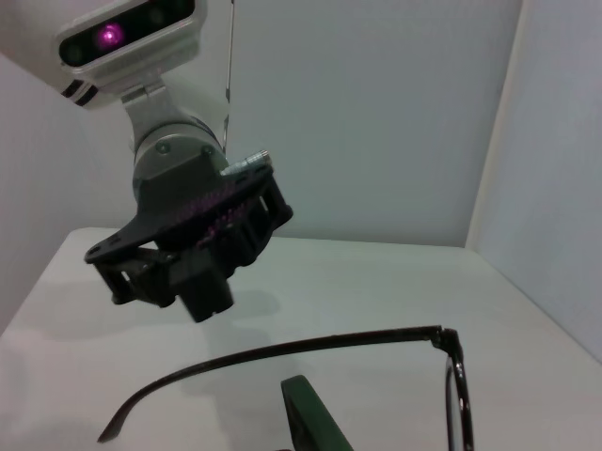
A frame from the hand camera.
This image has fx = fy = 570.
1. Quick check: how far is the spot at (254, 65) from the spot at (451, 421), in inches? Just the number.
20.6
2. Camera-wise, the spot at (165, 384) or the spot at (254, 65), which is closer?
spot at (165, 384)
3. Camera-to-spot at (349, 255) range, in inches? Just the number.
33.6
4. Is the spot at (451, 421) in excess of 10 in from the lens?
Yes.
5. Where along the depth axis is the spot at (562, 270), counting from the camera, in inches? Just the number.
28.3
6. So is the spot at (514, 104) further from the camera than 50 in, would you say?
No.
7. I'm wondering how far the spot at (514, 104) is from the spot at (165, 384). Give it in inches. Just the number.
25.0
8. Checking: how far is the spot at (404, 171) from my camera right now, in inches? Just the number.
35.3
